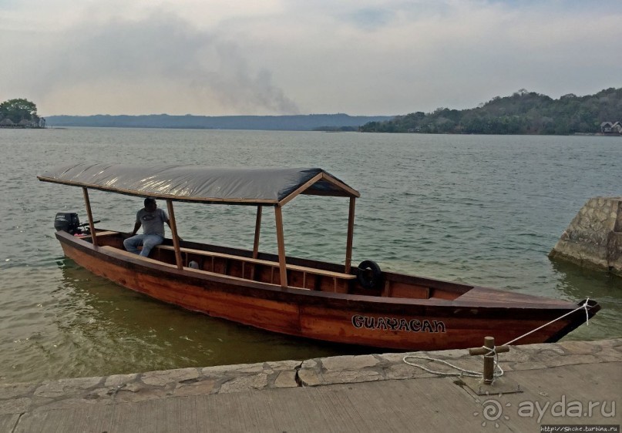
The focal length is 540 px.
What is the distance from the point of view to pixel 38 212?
21.8 metres

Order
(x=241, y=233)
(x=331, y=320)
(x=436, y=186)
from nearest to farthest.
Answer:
(x=331, y=320), (x=241, y=233), (x=436, y=186)

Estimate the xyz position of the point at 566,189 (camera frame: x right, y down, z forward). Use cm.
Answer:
(1571, -164, 3309)

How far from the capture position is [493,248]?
16359mm

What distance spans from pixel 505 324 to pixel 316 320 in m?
2.64

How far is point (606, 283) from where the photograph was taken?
40.0 feet

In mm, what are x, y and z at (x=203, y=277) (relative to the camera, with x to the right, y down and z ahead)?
(-1812, 1029, 9023)

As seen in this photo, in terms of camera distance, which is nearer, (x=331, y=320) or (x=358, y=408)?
(x=358, y=408)

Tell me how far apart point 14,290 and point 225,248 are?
14.9 feet

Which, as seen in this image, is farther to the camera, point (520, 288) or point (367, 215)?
point (367, 215)

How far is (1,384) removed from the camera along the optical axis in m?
4.96

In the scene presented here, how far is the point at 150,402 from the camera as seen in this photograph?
455 cm

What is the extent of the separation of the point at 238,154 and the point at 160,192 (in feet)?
228

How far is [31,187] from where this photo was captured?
1189 inches

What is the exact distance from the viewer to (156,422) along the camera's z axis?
4.25 metres

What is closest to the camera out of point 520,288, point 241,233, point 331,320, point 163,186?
point 331,320

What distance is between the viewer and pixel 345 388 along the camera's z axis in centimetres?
482

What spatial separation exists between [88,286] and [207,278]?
3.90 meters

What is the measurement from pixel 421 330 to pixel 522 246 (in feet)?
34.7

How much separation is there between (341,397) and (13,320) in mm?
7467

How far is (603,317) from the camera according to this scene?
33.3 ft

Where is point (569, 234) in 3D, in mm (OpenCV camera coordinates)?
(6793, 477, 14141)
